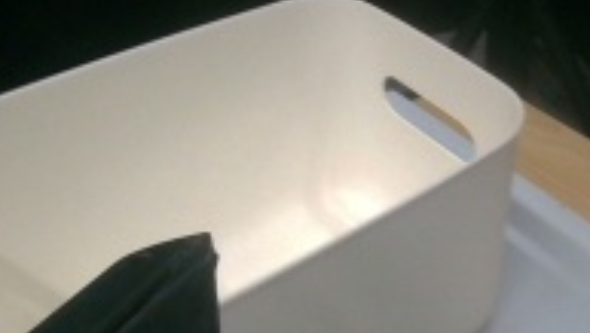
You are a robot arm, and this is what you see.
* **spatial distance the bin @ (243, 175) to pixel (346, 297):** 7.4 inches
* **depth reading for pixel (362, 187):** 18.0 inches
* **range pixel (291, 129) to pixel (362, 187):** 2.4 inches
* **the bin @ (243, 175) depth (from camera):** 17.4 inches
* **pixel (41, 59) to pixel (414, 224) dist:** 44.7 inches
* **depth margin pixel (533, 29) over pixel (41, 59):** 8.7 inches
